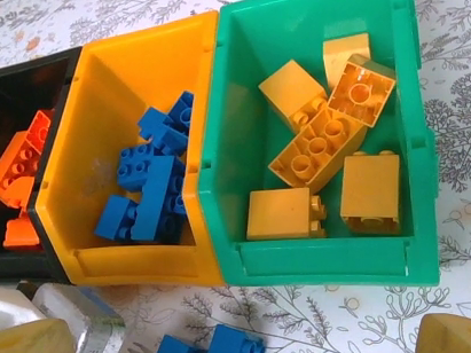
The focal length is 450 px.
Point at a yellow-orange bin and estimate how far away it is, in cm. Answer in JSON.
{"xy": [133, 72], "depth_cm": 36.4}
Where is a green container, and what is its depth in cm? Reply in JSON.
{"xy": [267, 30], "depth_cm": 31.0}
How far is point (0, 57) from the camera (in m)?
0.56
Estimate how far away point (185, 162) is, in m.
0.36
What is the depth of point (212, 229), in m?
0.26
